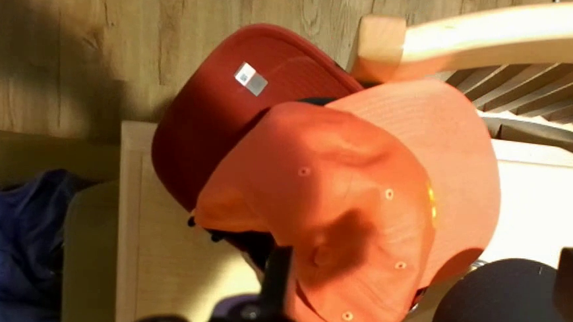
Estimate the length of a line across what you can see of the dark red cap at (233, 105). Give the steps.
Real span ≈ 17.0 cm
Edges: (153, 163), (316, 47)
Apparent span = sqrt((316 - 153)^2 + (163 - 47)^2) = 200 px
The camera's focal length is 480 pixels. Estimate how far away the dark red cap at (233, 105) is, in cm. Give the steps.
Distance from the camera = focal length * real span / apparent span = 480 * 17.0 / 200 = 40.8 cm
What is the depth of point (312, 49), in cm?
39.8
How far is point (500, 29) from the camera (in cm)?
33.6
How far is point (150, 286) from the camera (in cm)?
45.7
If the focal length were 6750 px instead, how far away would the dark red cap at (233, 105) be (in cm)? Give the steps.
Distance from the camera = focal length * real span / apparent span = 6750 * 17.0 / 200 = 573.8 cm
